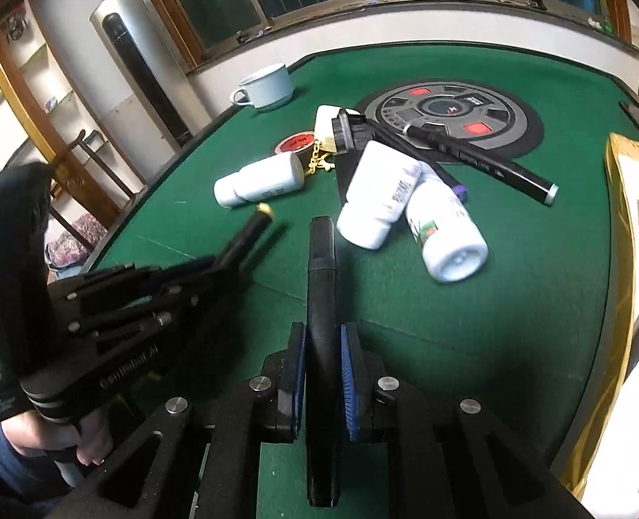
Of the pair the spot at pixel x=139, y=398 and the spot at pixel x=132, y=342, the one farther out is the spot at pixel x=139, y=398.
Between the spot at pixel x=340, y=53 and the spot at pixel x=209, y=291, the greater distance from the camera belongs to the spot at pixel x=340, y=53.
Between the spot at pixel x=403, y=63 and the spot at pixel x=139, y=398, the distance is 59.8 cm.
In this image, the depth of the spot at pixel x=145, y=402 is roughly 15.0 cm.
